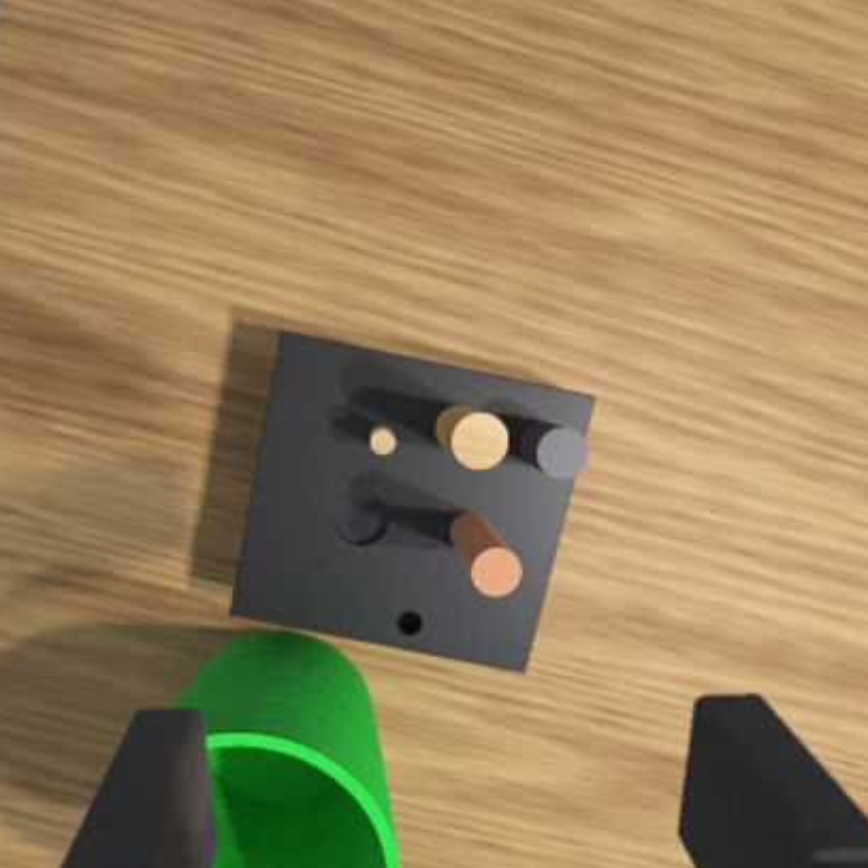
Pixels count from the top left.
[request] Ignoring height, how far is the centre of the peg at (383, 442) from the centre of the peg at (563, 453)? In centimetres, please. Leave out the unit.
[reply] 5.3
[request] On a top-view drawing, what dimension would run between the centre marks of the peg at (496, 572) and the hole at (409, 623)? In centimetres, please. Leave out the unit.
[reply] 3.7
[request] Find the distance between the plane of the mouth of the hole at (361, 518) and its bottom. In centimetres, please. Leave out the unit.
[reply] 0.4
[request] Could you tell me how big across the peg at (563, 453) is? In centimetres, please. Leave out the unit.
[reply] 1.5
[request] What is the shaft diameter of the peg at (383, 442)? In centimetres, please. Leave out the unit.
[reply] 0.7
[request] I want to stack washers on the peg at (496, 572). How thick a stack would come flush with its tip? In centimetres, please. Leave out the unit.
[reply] 5.2
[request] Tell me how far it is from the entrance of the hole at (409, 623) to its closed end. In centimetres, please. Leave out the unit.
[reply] 1.1
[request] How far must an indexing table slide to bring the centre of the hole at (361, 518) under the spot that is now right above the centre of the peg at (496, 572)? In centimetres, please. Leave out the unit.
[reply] 3.6
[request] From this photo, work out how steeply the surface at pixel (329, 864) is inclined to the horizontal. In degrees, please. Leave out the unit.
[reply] 86
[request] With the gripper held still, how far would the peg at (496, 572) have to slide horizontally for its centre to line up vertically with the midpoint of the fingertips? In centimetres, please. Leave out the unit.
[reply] 2.3
